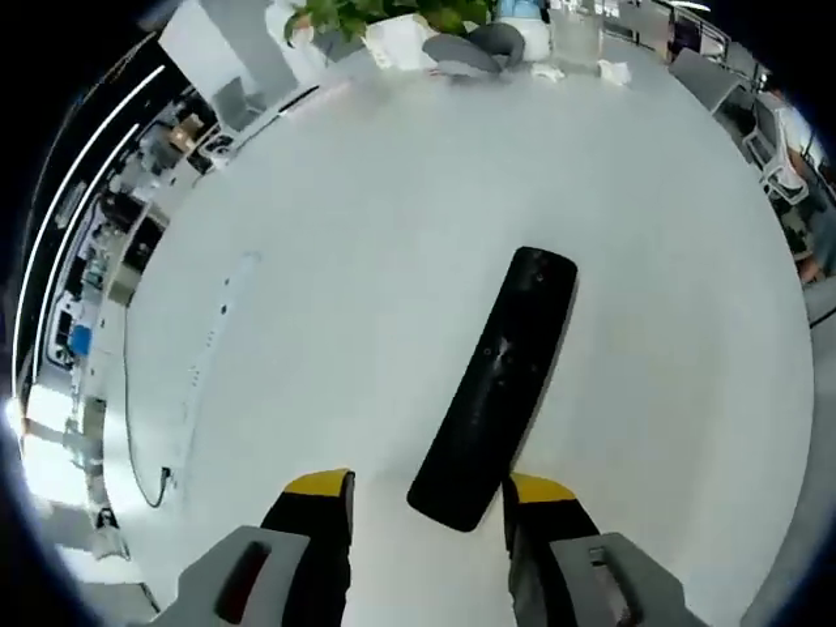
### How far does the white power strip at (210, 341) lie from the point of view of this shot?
20.5 cm

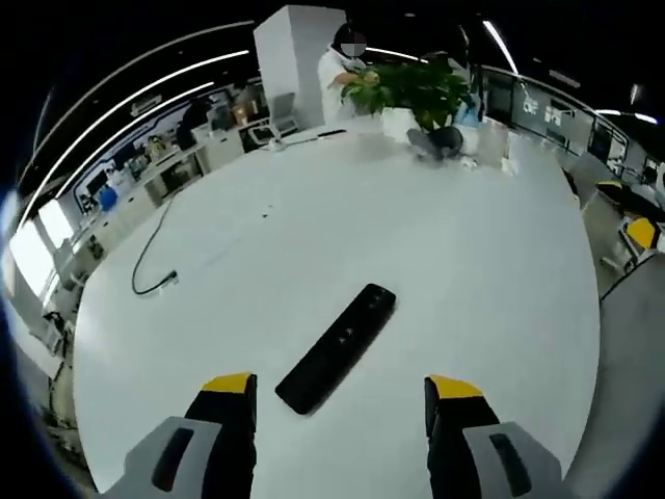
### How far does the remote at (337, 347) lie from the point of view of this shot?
19.5 cm

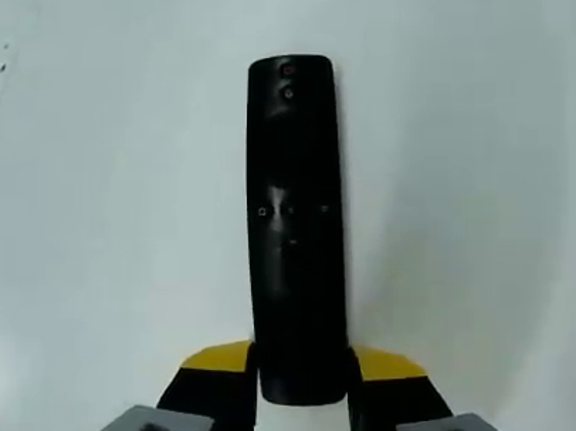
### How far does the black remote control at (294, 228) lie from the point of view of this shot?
10.7 cm

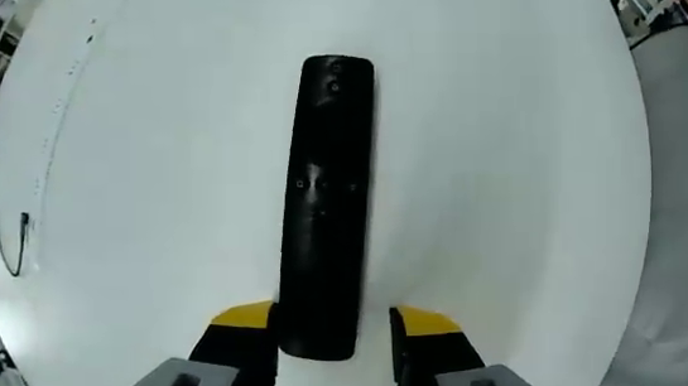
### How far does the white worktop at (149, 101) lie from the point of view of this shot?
14.0 cm

